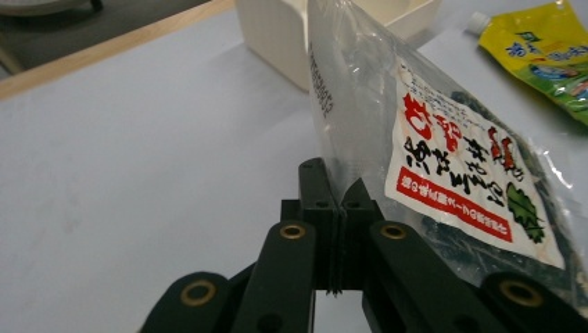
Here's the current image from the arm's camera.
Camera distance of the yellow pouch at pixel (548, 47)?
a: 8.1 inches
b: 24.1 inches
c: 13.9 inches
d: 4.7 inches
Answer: c
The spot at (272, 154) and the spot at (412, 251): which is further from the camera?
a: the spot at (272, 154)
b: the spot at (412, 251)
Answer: a
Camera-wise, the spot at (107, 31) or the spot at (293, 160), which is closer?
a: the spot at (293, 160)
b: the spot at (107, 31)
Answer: a
